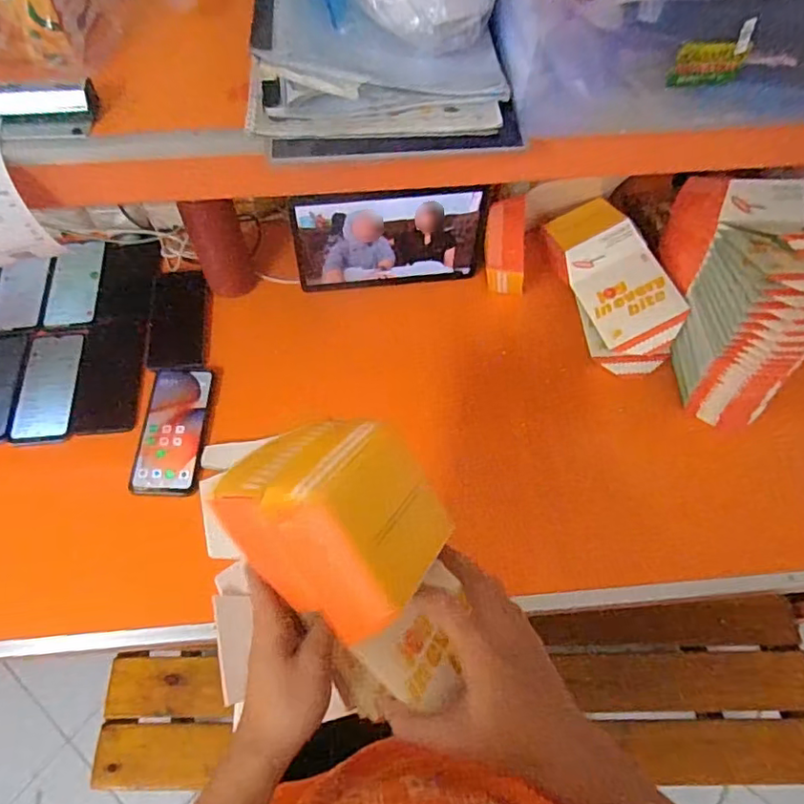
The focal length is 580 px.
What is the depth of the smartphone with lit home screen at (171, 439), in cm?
72.9
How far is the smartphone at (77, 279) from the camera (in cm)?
83.3
